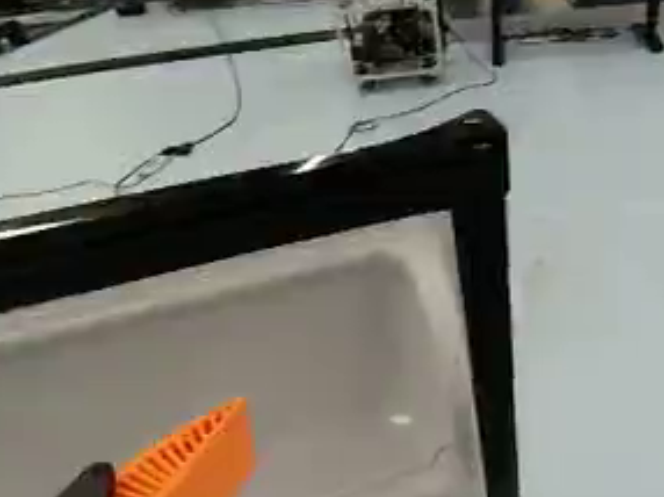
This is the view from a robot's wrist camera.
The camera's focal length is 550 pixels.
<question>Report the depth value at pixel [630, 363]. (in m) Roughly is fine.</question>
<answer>1.09 metres</answer>
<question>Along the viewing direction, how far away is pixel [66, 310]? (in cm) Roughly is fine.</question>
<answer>27 centimetres</answer>
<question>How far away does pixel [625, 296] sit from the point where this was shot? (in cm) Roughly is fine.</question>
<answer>128 centimetres</answer>
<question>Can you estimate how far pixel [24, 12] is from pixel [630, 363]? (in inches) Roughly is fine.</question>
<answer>293 inches</answer>
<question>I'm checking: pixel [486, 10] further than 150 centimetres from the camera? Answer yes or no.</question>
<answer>yes</answer>
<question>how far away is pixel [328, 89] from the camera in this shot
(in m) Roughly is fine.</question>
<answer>3.14 metres</answer>
